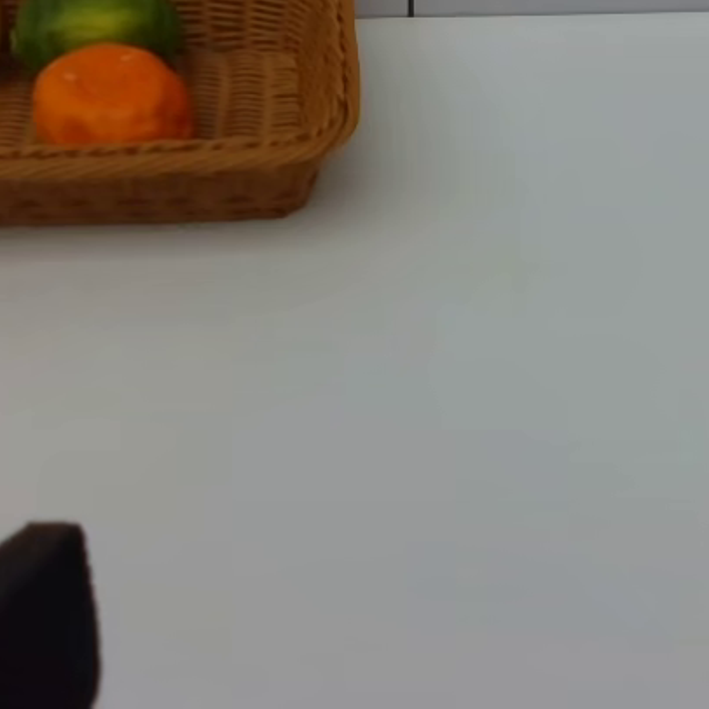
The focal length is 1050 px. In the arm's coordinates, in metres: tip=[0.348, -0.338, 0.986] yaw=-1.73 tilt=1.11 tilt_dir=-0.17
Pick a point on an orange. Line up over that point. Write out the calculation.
Orange: pixel (109, 89)
Where the gripper would land: below the picture
Gap right in the picture ≈ -0.165 m
Gap up in the picture ≈ 0.351 m
Picture right, in the arm's axes = (cos(yaw), sin(yaw)) = (cos(-1.73), sin(-1.73)) = (-0.159, -0.987)
Picture up, in the arm's axes = (-sin(yaw), cos(yaw)) = (0.987, -0.159)
Move = gap right × picture right + gap up × picture up = -0.165 × (-0.159, -0.987) + 0.351 × (0.987, -0.159) = (0.373, 0.107) m
Goal = tip + move = (0.348, -0.338) + (0.373, 0.107) = (0.721, -0.231) m
Length of the move = √(0.373² + 0.107²) = 0.388 m
Lined up already (within 0.02 m)? 0.388 ≥ 0.02, so no
